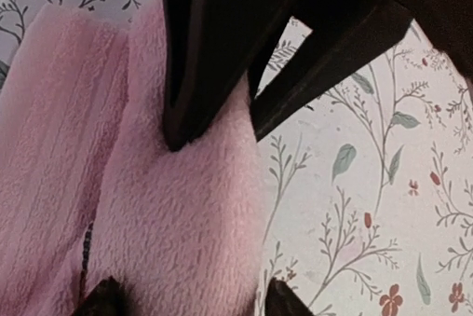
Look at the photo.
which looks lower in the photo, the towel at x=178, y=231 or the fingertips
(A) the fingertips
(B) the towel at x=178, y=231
A
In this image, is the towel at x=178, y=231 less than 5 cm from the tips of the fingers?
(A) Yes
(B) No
A
